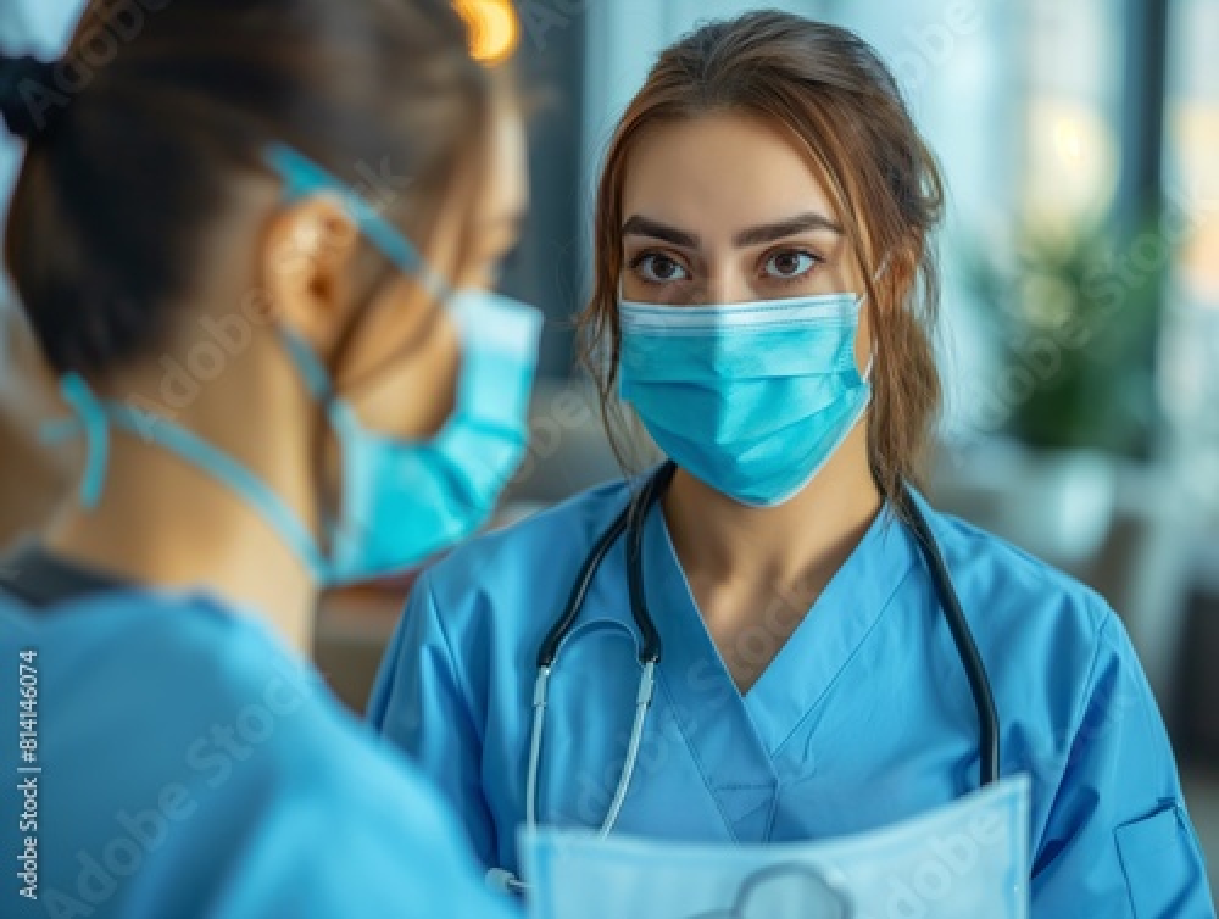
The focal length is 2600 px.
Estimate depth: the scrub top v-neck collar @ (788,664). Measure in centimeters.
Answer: ~131.0 cm
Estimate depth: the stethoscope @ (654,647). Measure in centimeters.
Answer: ~128.9 cm
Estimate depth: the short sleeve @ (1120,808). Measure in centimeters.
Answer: ~126.4 cm
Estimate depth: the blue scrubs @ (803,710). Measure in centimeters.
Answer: ~129.7 cm
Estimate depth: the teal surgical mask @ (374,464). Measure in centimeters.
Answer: ~106.9 cm
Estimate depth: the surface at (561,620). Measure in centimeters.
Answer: ~130.1 cm
